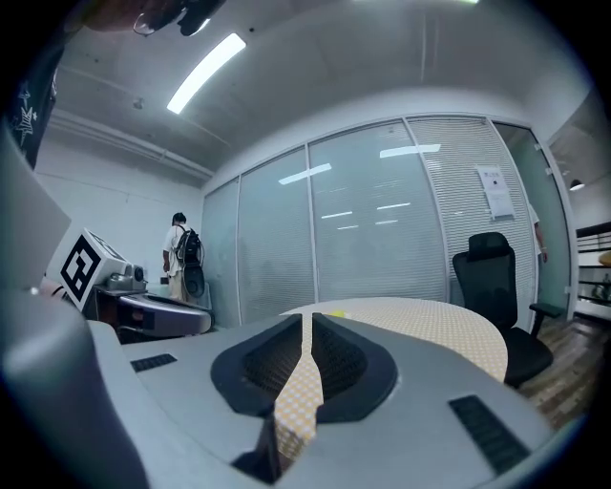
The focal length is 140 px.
Say the depth of the surface at (359, 256). Tell me briefly. -> I'd say 1.13m.
How far is the surface at (383, 265) from where the picture was taken? Tell me briefly. -> 1.04m or so.
Which is nearer to us in this shot, the surface at (262, 248) or the surface at (396, 202)? Tell me briefly. -> The surface at (396, 202) is nearer the lens.
How much distance separates the camera from the surface at (343, 217)? Tell me briefly. -> Estimated at 1.21m.
Give me the range from the camera to the surface at (344, 223). Tell me briefly. -> Close to 1.21m.
What's the z-distance of the surface at (334, 266) from the camera? Tell me briefly. -> The depth is 1.21m.
